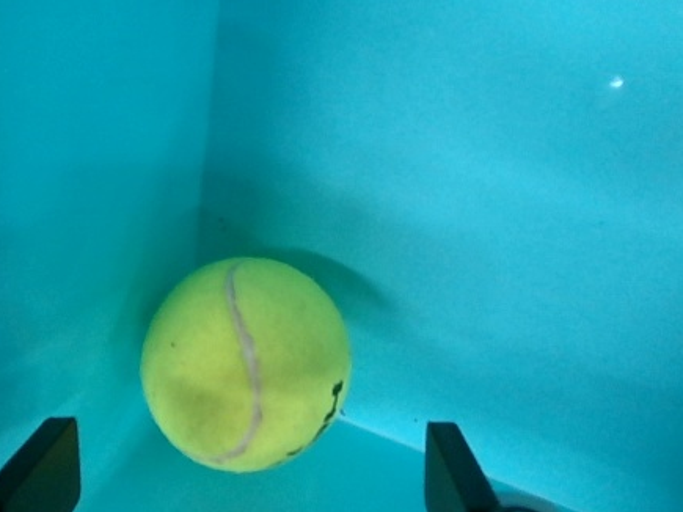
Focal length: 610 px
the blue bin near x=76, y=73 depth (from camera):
12.4 cm.
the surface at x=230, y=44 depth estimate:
17.1 cm.
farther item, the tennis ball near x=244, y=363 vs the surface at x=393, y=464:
The surface at x=393, y=464.
